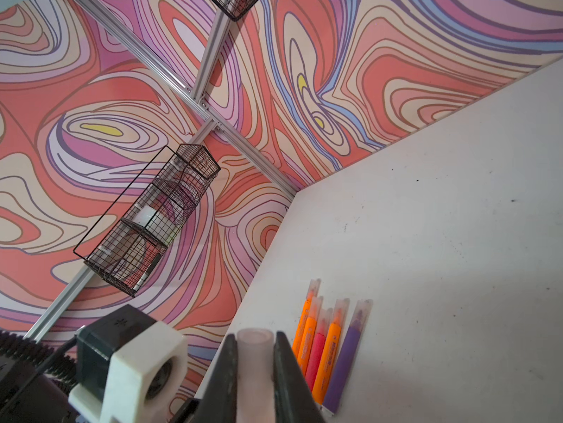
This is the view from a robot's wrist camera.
For this image, is the camera closer to the spot at pixel (470,217) or not, when compared with the spot at pixel (119,165)?
A) No B) Yes
B
For this image, is the camera closer to the spot at pixel (81,400) or not, when compared with the spot at pixel (287,16)?
A) Yes B) No
A
For this image, is the camera closer to the spot at pixel (36,103) or not, when compared with the spot at pixel (35,345)?
A) No B) Yes
A
how far away is the spot at pixel (226,124) from the camera in this shot
A) 791 mm B) 390 mm
A
How far off is the spot at pixel (36,103) from the spot at pixel (287,16)?
A) 657 mm B) 1274 mm
A
What is the true 3D distance from the spot at pixel (81,400) to the spot at pixel (226,124)?
A) 784 mm B) 449 mm C) 257 mm D) 1369 mm
A
